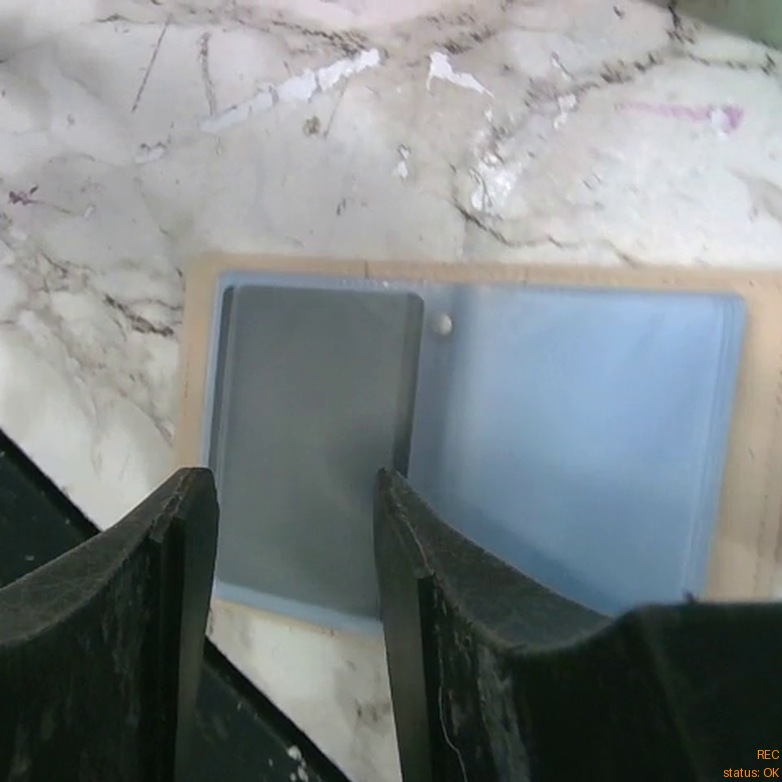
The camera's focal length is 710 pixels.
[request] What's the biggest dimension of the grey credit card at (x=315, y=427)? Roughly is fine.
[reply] 4 inches.
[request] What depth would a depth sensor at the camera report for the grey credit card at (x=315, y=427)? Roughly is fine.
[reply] 8 inches.
